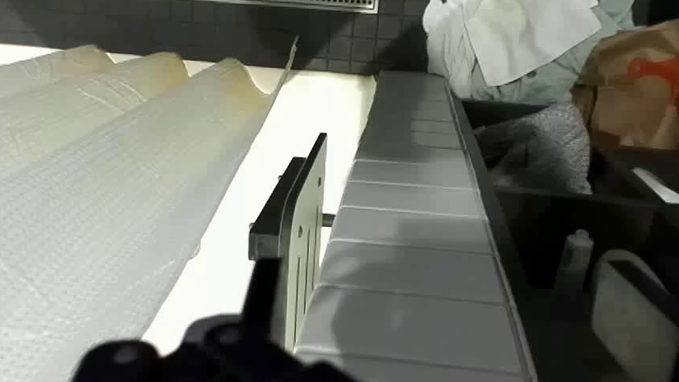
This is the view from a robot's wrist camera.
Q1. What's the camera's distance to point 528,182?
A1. about 841 millimeters

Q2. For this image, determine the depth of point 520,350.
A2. about 347 millimeters

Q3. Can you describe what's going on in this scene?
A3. The camera looks over a bathroom-like space with a pale curtain on the left and a ledge of light tiles running through the middle. A gripper at the bottom is near a dark-edged, pale slotted panel that stands over a bright white surface. On the right, dark compartments hold various items, with cloth and brown material piled up behind them.

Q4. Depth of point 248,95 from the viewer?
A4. about 1241 millimeters

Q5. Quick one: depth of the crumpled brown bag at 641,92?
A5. about 983 millimeters

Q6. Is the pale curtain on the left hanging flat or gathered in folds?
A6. It is gathered in wavy folds.

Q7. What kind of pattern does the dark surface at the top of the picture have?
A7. It has a grid of small, dark square tiles.

